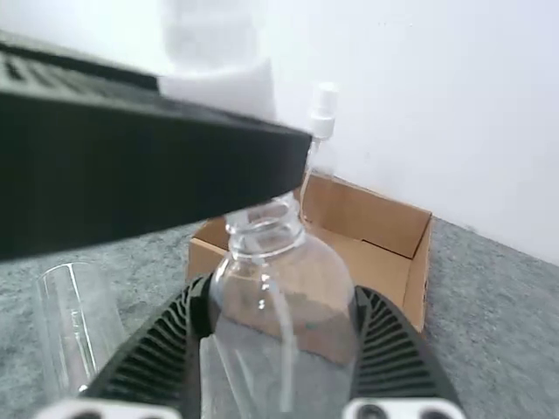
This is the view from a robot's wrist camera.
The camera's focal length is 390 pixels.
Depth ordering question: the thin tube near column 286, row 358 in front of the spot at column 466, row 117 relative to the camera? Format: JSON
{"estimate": true}
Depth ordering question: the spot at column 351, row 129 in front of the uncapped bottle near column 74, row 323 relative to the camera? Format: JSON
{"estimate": false}
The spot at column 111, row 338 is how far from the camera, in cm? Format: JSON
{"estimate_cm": 24.3}
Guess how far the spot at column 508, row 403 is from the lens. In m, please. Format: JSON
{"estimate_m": 0.248}
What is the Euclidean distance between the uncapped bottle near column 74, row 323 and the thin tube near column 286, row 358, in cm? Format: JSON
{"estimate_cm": 19.5}
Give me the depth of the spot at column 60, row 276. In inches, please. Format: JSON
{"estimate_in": 10.9}
